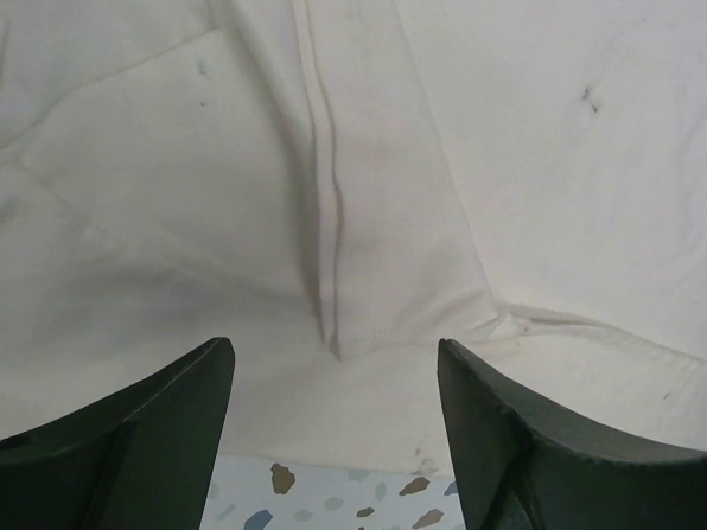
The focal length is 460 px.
Query: Please report the distance between the lens and the point at (x=414, y=234).
Result: 20.8 cm
Query: How far does the camera sit from the point at (x=386, y=219)?
Result: 20.1 cm
Query: How much is the distance from the point at (x=259, y=414) to the point at (x=638, y=160)?
Result: 23.9 cm
Query: What's the as-the-crow-flies distance from the point at (x=414, y=234) to the point at (x=386, y=219)?
Result: 1.6 cm
Query: Can you tell how far the point at (x=259, y=414) is from the camera?
Result: 20.4 cm
Query: What distance is there between the point at (x=535, y=319) and the point at (x=431, y=311)?
Result: 7.1 cm
Query: Range to the point at (x=403, y=357)?
Result: 22.7 cm
